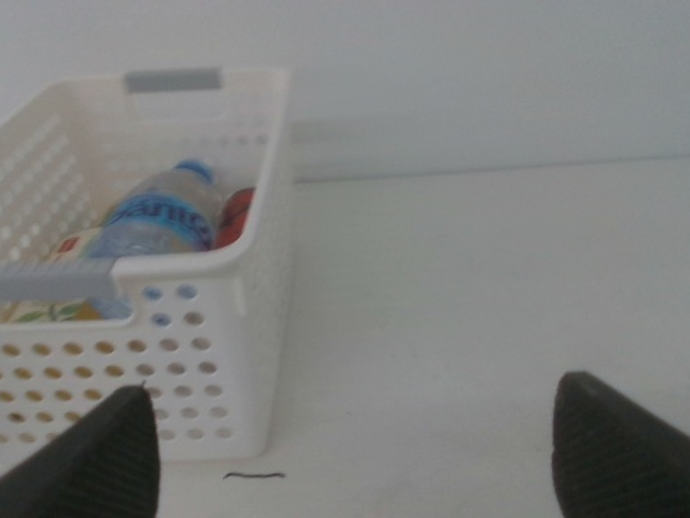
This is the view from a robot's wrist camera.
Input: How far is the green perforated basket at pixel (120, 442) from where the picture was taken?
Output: I can't tell, because I don't see any green perforated basket.
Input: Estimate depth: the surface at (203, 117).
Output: About 49.7 cm.
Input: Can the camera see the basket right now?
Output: yep
